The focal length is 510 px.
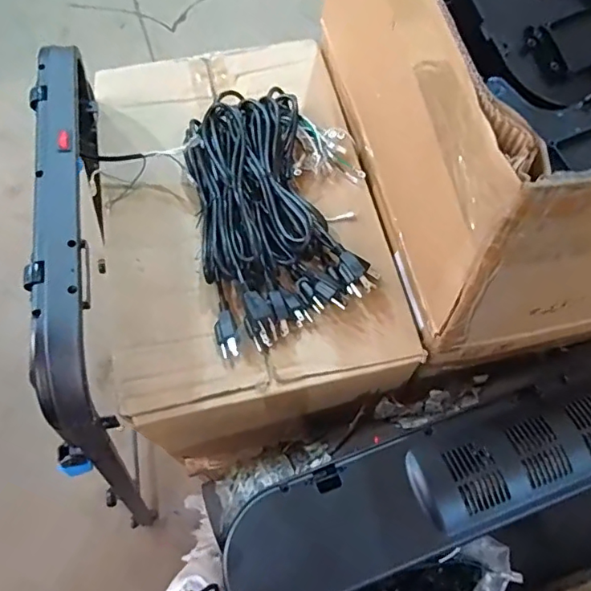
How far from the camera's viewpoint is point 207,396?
552 millimetres

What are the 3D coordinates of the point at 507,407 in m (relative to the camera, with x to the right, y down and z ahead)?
(0.219, 0.116, 0.534)

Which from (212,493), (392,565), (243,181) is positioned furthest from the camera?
(243,181)

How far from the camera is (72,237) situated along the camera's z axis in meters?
0.49

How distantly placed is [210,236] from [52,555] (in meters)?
1.32

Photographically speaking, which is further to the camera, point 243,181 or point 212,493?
point 243,181

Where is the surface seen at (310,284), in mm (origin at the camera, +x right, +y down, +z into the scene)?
(17, -13, 604)

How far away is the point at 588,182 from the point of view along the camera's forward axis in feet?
1.06

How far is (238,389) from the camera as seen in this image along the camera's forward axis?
553 mm

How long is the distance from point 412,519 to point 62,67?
0.62 meters

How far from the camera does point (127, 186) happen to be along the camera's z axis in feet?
2.22

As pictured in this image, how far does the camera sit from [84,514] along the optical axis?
151.0 cm

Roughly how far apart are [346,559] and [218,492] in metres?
0.15

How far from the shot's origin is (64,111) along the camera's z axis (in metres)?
0.57

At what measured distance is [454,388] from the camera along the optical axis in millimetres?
630

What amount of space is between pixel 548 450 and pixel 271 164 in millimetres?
449

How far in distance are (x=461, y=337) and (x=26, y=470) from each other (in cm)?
152.9

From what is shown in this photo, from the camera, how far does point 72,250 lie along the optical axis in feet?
1.61

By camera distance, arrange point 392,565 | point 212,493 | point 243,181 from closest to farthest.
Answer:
1. point 392,565
2. point 212,493
3. point 243,181

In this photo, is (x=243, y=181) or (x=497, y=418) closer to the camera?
(x=497, y=418)

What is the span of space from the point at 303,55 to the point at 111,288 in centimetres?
45.2

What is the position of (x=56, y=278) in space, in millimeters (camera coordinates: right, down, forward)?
(-219, -16, 472)

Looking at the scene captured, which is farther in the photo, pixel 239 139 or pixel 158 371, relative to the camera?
pixel 239 139
